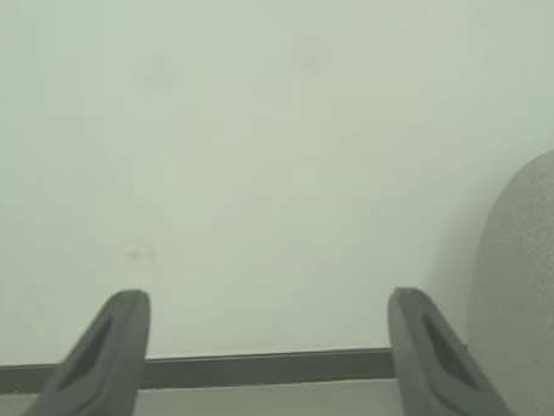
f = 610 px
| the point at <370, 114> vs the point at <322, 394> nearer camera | The point at <370, 114> |
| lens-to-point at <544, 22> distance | 53.7 centimeters |
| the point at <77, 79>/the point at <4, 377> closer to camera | The point at <77, 79> |
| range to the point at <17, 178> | 67.2 centimeters |
